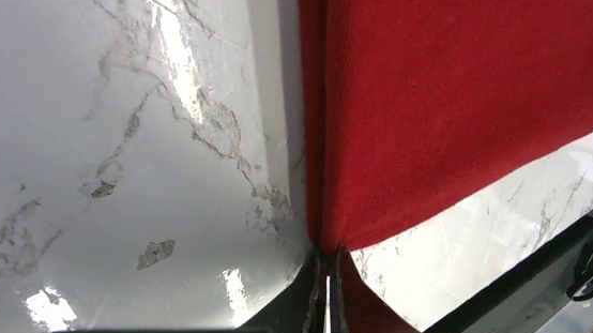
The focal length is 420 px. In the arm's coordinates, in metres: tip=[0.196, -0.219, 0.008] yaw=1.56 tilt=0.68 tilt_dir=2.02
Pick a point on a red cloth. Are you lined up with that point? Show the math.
Red cloth: pixel (462, 63)
Where the gripper would land if it went straight down: (321, 252)
Error right in the image ≈ 0.047 m
Error up in the image ≈ 0.062 m
Image right, in the arm's axes = (cos(yaw), sin(yaw)) = (cos(1.56), sin(1.56)) = (0.011, 1.000)
Image up, in the arm's axes = (-sin(yaw), cos(yaw)) = (-1.000, 0.011)
Move = error right × image right + error up × image up = 0.047 × (0.011, 1.000) + 0.062 × (-1.000, 0.011) = (-0.061, 0.048) m
Goal = tip + move = (0.196, -0.219) + (-0.061, 0.048) = (0.135, -0.171) m
Distance to move = √((-0.061)² + 0.048²) = 0.078 m
Lined up (within 0.02 m)? 0.078 ≥ 0.02, so no
